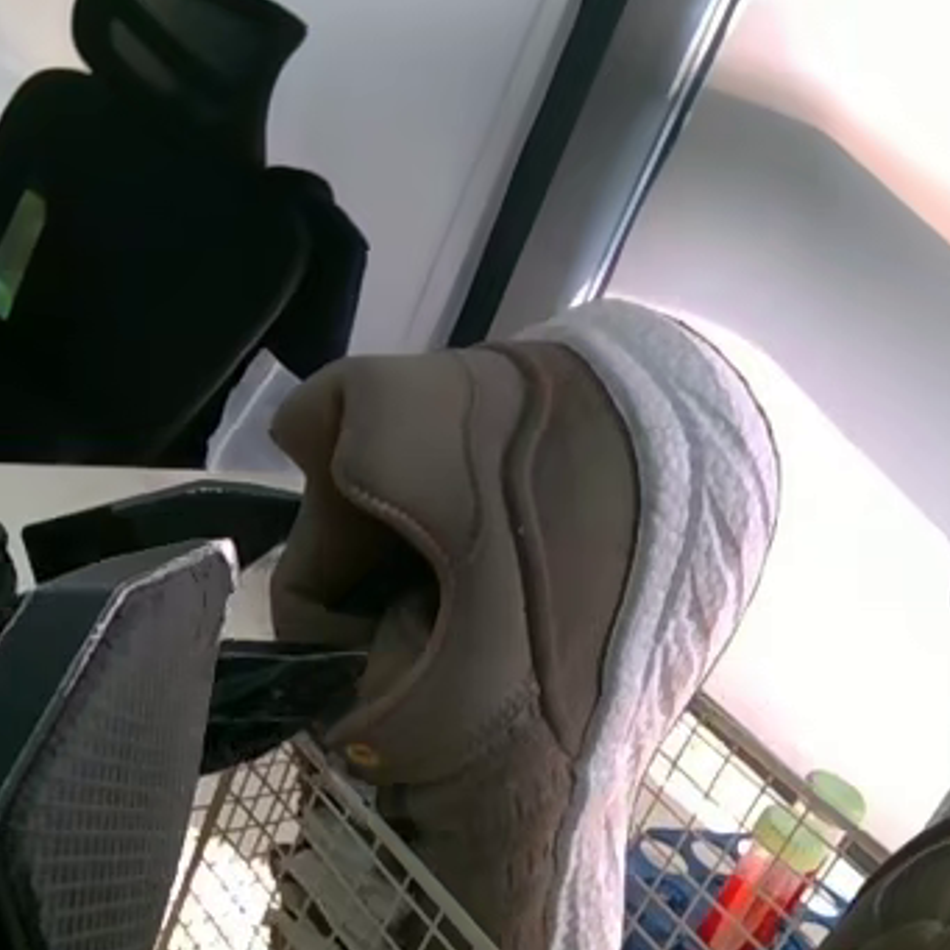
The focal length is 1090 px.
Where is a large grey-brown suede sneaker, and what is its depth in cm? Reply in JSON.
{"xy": [536, 522], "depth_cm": 24.3}
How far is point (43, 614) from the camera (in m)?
0.076
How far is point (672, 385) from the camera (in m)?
0.269
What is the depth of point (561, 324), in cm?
29.0
